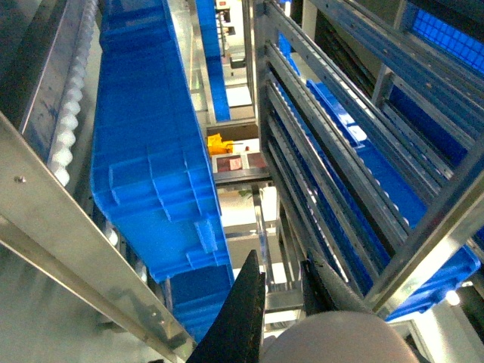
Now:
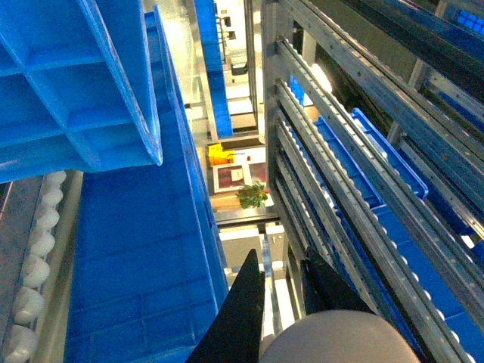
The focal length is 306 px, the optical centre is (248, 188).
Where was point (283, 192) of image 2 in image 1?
[275, 153]
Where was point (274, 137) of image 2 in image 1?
[265, 98]
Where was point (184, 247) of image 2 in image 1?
[182, 118]
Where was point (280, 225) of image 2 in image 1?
[273, 186]
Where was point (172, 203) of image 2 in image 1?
[172, 93]
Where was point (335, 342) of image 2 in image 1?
on the gripper
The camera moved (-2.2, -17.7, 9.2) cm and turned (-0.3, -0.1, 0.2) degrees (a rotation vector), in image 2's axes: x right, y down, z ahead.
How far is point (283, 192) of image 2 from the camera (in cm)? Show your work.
In image 1: (275, 153)
Lens distortion: small
Without the rotation = (275, 153) rotated by (0.3, 0.1, -0.2) degrees = (275, 151)
Parallax in y = 151 - 192 = -41 px
Pixels from centre = 151 - 188 = -37 px
Depth = (focal length · move down - pixels from centre · move ahead) / parallax = (306 · (-17.7) - (-37) · 9.2) / (-41) = (-5416.2 - (-340.4)) / (-41) = -5075.8 / (-41) = 123.8 cm
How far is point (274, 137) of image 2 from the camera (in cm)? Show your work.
In image 1: (265, 98)
Lens distortion: small
Without the rotation = (265, 98) rotated by (0.3, 0.1, -0.2) degrees = (265, 96)
Parallax in y = 96 - 137 = -41 px
Pixels from centre = 96 - 188 = -92 px
Depth = (focal length · move down - pixels from centre · move ahead) / parallax = (306 · (-17.7) - (-92) · 9.2) / (-41) = (-5416.2 - (-846.4)) / (-41) = -4569.8 / (-41) = 111.5 cm
